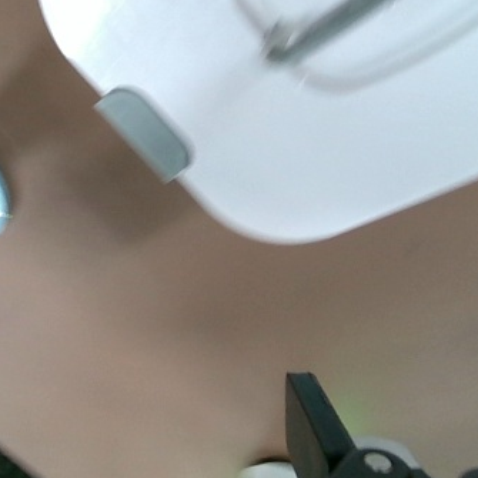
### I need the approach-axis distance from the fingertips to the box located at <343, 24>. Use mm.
103

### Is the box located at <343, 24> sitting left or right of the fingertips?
right

